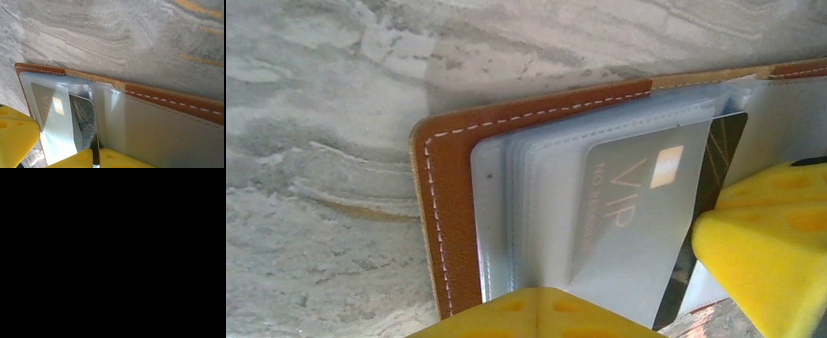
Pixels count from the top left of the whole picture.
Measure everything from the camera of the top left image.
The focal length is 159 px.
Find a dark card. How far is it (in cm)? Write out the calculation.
Pixel: (86, 120)
Edge pixels: (80, 97), (97, 164)
Apparent size = √((97 − 80)² + (164 − 97)²) = 69 px
Physical size ≈ 3.9 cm
Distance from the camera = focal length × physical size ÷ apparent size = 159 × 3.9 ÷ 69 = 9.0 cm
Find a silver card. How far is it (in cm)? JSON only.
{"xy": [56, 124], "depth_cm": 10.8}
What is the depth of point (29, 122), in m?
0.121
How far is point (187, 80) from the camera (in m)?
0.053
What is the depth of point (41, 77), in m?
0.100
